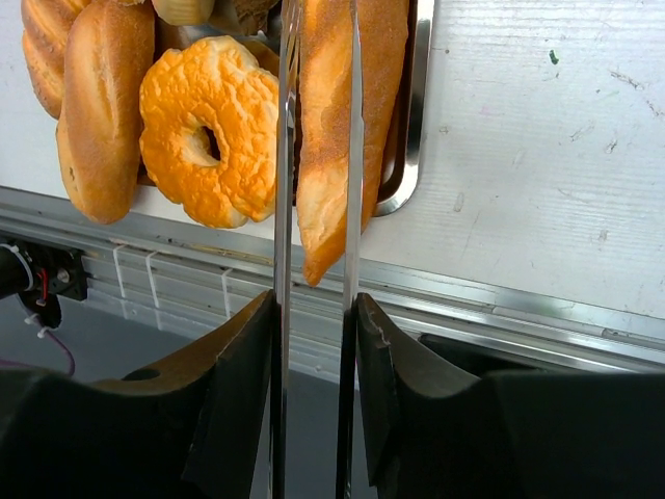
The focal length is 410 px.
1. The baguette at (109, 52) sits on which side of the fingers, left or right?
left
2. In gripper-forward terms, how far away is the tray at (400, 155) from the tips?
approx. 15.5 cm
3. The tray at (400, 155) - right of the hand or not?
yes
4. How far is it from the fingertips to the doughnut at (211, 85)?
approx. 20.9 cm
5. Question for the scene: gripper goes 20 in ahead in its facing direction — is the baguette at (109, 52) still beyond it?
no
